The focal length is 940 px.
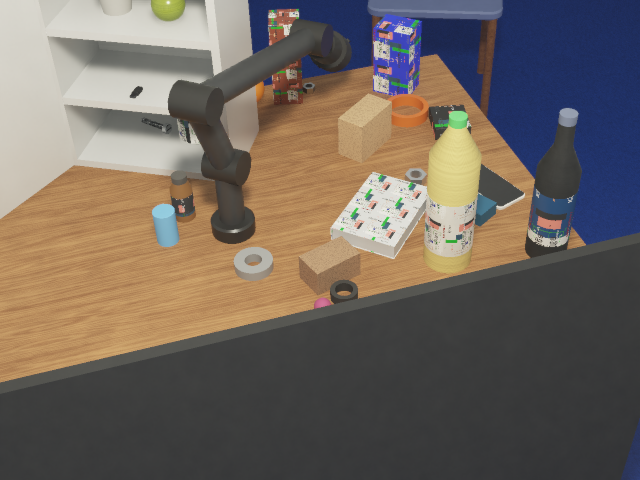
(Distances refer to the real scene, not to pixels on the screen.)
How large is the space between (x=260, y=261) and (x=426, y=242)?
30.7cm

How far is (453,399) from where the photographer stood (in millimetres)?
1517

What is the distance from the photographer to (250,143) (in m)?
2.01

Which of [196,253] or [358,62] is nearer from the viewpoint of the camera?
[196,253]

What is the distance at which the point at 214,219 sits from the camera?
1788mm

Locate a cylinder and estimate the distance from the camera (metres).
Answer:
(165,225), 1.750 metres

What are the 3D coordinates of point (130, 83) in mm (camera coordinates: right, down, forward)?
(-384, -317, 1911)

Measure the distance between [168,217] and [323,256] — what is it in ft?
0.99

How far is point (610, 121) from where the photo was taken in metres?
3.36

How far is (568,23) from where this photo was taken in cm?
389.8

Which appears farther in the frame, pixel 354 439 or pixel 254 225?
pixel 254 225

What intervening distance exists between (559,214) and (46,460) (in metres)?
0.93

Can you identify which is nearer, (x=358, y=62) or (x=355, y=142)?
(x=355, y=142)

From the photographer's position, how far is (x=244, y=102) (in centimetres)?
192.9

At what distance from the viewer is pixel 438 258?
1.69 m

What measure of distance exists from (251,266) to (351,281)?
186mm

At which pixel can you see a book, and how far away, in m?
(381, 215), 1.789 m

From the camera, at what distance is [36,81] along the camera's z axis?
5.955 ft

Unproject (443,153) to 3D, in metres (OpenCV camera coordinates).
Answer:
(0.204, -0.143, 1.558)
